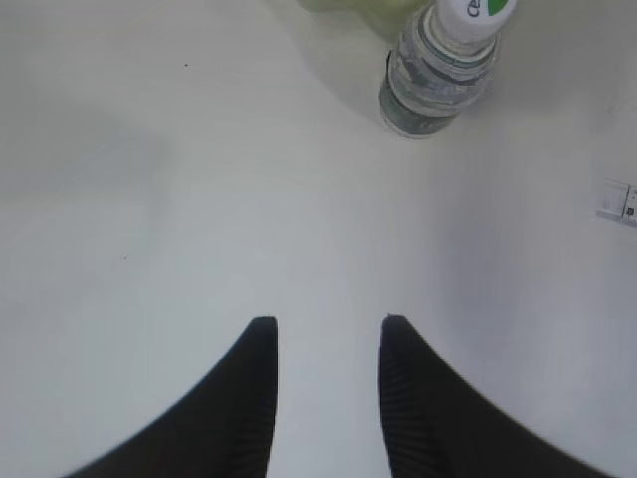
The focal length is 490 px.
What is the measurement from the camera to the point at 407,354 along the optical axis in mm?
96

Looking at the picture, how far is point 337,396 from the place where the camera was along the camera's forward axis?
38.5cm

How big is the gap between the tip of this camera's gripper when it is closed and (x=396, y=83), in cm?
22.0

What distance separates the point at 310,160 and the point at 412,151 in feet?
0.268

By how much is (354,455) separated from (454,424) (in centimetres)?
34.5

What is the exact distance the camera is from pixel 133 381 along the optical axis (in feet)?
1.295

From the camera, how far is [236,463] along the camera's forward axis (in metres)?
0.071

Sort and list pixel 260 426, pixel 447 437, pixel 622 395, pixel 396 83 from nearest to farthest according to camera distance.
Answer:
1. pixel 447 437
2. pixel 260 426
3. pixel 396 83
4. pixel 622 395

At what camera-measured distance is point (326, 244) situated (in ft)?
1.276

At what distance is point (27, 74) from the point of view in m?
0.406

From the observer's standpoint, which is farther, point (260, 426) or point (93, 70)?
point (93, 70)

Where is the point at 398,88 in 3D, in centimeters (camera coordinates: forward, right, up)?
(30.0, 4.9, 8.2)

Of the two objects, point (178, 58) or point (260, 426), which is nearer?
point (260, 426)

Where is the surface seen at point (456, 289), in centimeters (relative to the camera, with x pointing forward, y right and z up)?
(38.3, 10.7, -5.2)

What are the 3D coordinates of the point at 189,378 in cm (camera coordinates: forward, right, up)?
(39.2, -10.3, -12.5)

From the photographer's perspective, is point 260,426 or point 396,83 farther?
point 396,83

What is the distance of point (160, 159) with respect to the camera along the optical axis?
39.8 cm

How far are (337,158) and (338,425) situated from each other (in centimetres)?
21.0

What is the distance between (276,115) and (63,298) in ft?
0.746

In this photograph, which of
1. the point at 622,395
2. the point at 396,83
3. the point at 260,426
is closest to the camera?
the point at 260,426

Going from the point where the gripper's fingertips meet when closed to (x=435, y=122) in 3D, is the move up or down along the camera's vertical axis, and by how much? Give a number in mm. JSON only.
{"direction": "up", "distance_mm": 101}

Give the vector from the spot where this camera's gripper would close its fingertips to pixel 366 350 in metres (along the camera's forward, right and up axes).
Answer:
(0.265, 0.035, -0.065)

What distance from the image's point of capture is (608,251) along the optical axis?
0.378 metres

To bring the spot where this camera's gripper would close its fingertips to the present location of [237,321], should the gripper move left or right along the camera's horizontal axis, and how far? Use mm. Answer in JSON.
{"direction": "left", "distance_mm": 68}

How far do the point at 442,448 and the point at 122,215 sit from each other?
377 mm

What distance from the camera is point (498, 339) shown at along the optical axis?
0.380m

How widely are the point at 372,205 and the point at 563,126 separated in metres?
0.159
